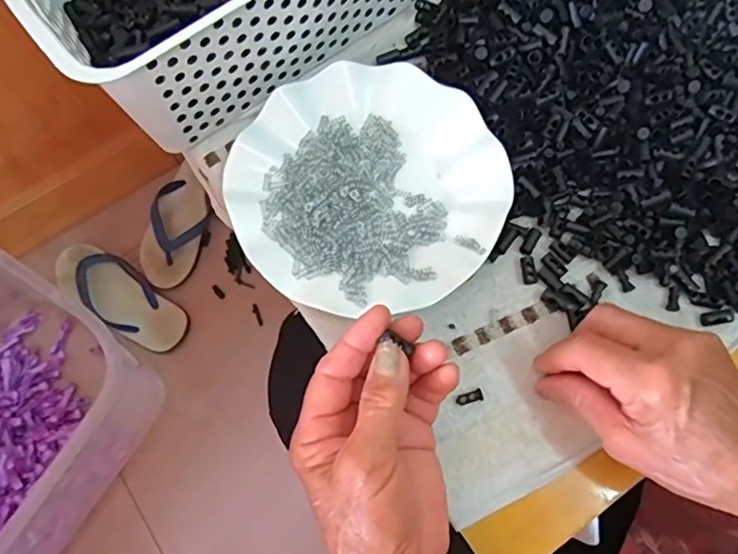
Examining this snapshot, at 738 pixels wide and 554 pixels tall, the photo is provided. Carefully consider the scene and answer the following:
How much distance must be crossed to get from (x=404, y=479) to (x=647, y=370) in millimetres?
131

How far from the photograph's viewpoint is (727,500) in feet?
0.928

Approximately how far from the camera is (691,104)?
1.330 ft

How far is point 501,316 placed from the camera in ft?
1.261

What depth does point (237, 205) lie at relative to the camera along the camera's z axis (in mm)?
386

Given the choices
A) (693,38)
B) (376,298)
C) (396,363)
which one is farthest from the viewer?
(693,38)

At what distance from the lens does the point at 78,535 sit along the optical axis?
2.608 feet

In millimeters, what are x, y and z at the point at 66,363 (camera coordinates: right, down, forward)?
(-452, 130, 860)

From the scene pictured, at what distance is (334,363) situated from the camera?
0.306 meters

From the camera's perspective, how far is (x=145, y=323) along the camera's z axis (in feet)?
2.851

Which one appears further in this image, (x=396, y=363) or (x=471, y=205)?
(x=471, y=205)

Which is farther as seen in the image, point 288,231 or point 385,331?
point 288,231

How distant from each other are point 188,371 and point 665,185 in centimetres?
71.1

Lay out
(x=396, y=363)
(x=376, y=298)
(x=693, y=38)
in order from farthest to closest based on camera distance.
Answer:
(x=693, y=38)
(x=376, y=298)
(x=396, y=363)

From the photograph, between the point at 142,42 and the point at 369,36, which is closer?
the point at 142,42

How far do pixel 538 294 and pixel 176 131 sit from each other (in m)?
0.271

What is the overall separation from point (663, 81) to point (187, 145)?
34.4cm

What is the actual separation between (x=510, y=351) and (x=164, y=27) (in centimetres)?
31.4

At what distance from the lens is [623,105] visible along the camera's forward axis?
40.5cm

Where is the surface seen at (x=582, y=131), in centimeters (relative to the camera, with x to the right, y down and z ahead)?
(14.7, -10.0, 39.7)

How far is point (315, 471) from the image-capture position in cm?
28.8

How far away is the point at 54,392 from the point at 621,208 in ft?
2.645

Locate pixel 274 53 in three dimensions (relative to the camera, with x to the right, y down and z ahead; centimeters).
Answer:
(-6.4, -15.2, 39.0)
